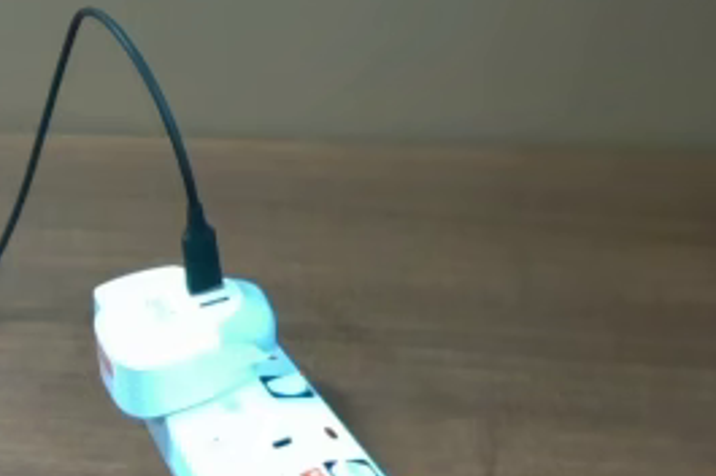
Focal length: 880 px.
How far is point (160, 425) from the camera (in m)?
0.34
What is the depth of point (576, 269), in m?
0.49
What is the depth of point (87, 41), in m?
0.63
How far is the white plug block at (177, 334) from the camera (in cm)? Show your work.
Real size ≈ 6.9 cm
Opposite edges: (102, 360), (268, 304)
Size in pixels = sqrt((268 - 102)^2 + (360 - 304)^2) = 175 px
Distance from the camera = focal length * real size / size in pixels = 880 * 6.9 / 175 = 34.7 cm
